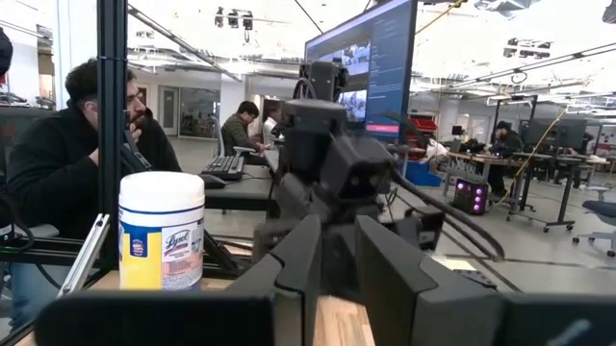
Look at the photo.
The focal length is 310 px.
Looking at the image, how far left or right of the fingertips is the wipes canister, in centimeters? 19.2 centimeters to the left.
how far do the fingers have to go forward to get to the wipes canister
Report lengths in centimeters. 24.1 centimeters.
